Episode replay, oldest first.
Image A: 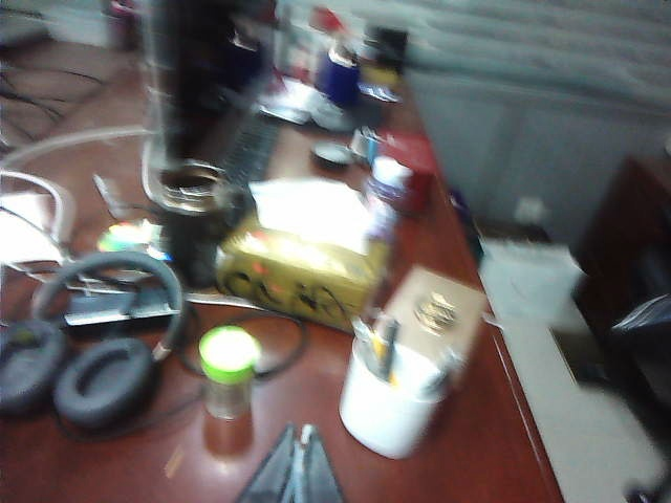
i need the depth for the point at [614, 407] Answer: 1.529 m
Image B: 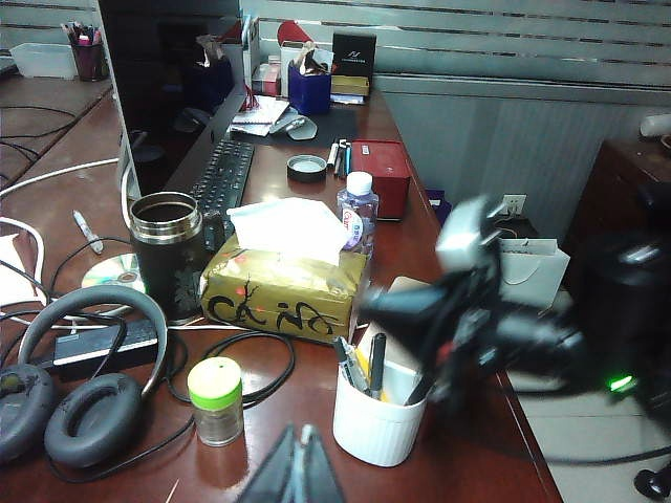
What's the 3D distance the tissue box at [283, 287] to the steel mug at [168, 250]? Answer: 0.142 m
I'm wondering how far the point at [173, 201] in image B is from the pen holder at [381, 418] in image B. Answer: 0.366 m
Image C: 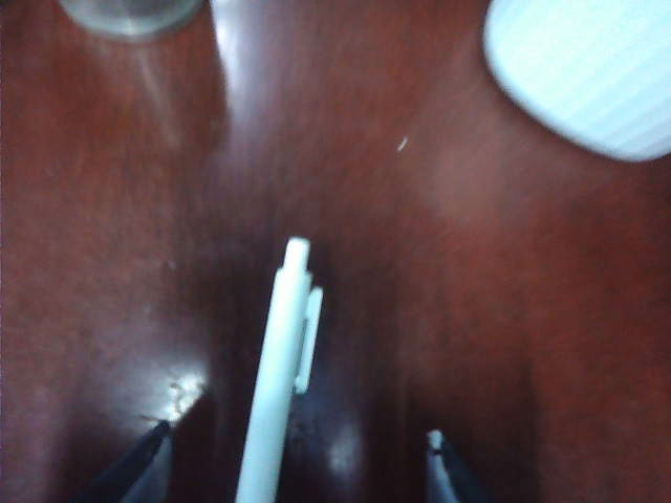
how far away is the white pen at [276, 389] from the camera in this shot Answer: 0.115 m
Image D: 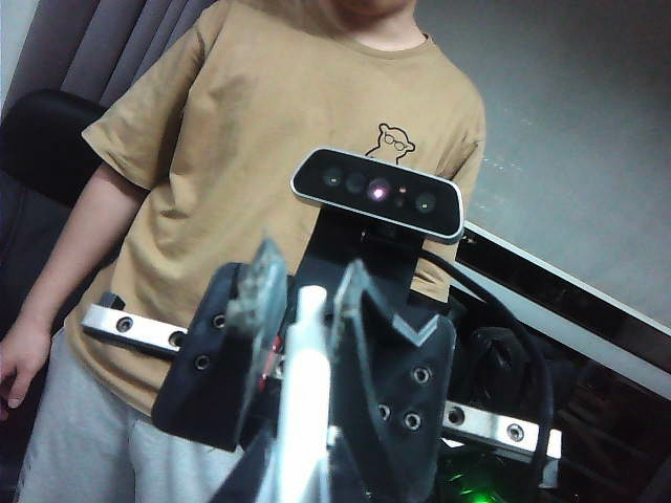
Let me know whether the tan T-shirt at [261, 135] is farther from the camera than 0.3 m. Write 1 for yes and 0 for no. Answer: 1
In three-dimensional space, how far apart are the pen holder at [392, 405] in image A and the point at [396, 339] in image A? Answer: 0.059 m
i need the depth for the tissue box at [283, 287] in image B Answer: 0.569 m
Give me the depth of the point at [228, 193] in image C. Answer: 0.141 m
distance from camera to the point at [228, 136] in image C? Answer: 0.145 m
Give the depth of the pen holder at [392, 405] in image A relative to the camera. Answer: 0.435 m
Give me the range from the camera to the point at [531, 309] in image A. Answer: 1.783 m
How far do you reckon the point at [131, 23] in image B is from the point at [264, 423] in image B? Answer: 0.471 m
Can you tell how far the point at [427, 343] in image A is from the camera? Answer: 0.482 m
